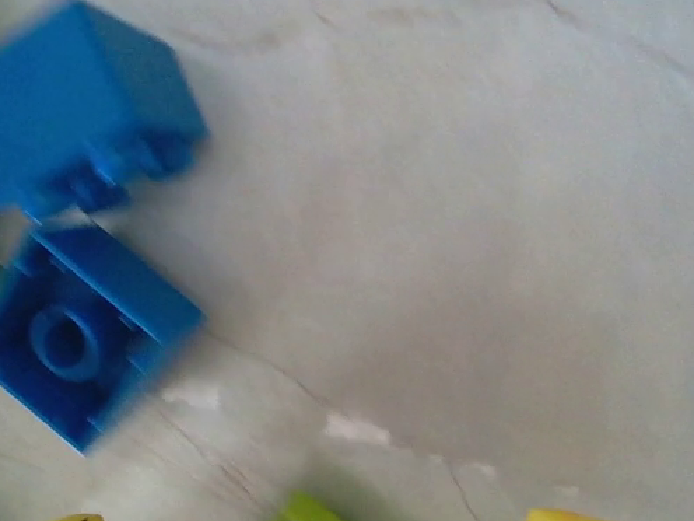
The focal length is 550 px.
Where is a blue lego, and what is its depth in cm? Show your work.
Pixel: (79, 325)
Endpoints: (17, 398), (135, 256)
Apparent size = √((135 − 17)² + (398 − 256)²) = 185 px
Real size ≈ 3.6 cm
Distance from the camera = focal length × real size / apparent size = 550 × 3.6 / 185 = 10.7 cm
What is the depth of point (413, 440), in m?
0.115
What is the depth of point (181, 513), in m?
0.134
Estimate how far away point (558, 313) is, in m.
0.102
